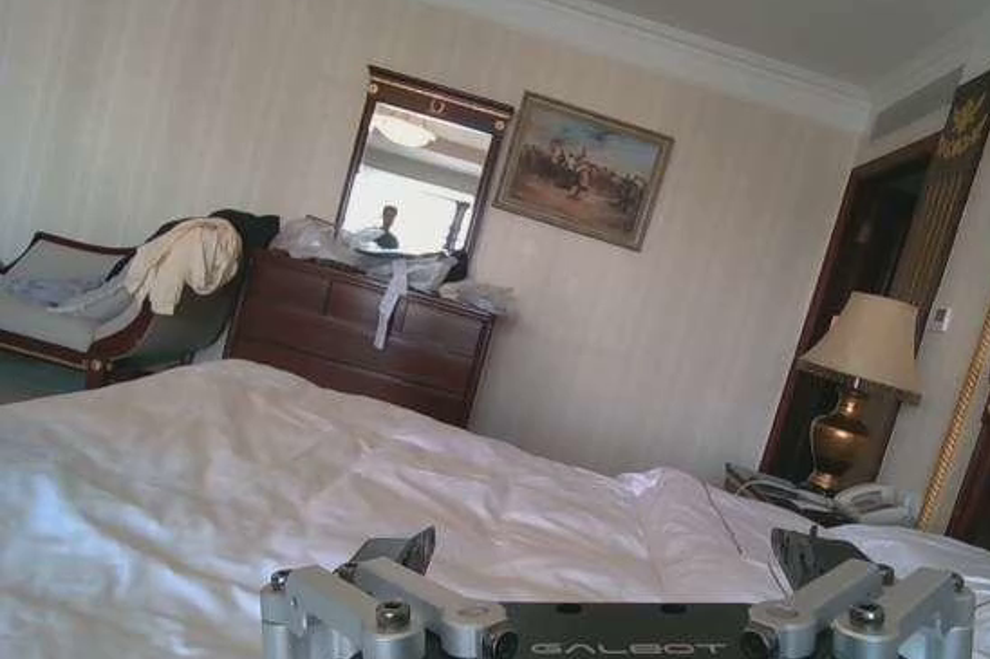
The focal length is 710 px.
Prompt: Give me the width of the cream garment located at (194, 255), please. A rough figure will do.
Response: 29 cm

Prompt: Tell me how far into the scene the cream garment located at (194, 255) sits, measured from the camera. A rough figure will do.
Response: 291 cm

